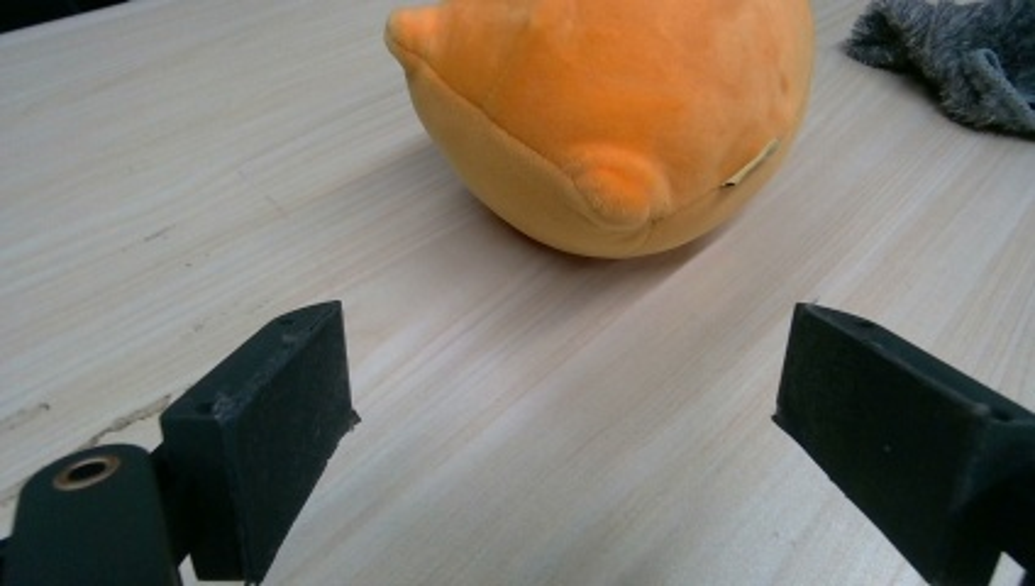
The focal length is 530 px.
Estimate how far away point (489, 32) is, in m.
0.149
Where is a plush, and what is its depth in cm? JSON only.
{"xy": [611, 111], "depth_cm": 14.0}
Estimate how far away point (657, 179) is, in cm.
14.4
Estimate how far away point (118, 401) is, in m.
0.169
